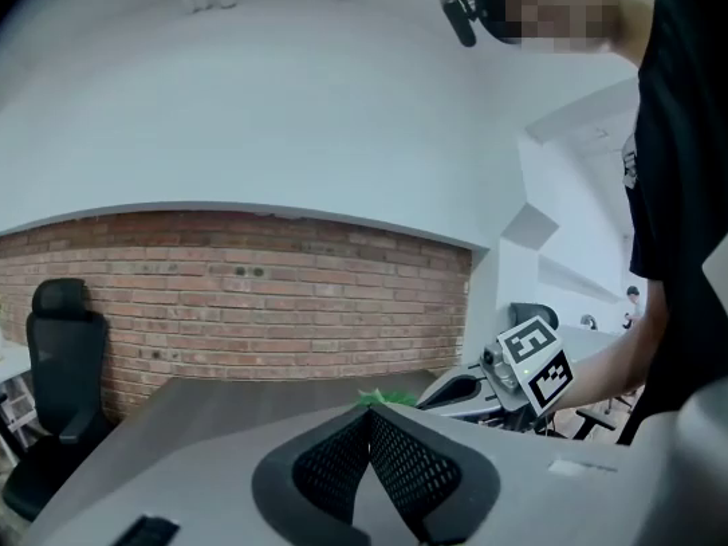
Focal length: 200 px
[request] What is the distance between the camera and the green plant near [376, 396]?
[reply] about 49.1 cm
